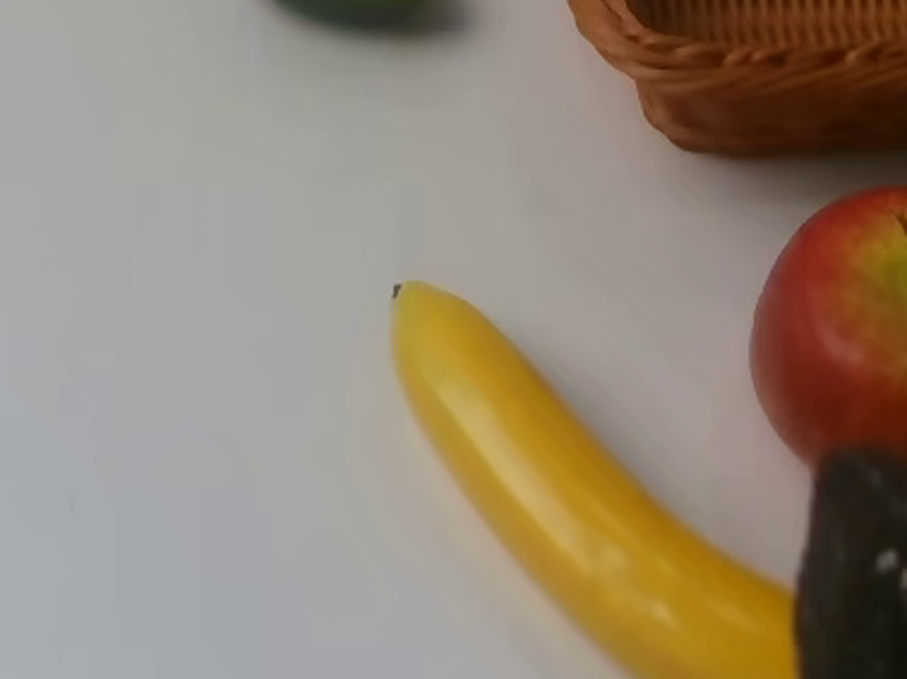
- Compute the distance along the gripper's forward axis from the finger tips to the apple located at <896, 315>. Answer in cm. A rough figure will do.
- 21cm.
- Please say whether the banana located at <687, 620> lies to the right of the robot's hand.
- Yes.
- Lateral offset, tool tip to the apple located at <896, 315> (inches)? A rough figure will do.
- Right: 6in.
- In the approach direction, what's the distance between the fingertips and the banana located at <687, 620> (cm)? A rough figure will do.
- 17cm.
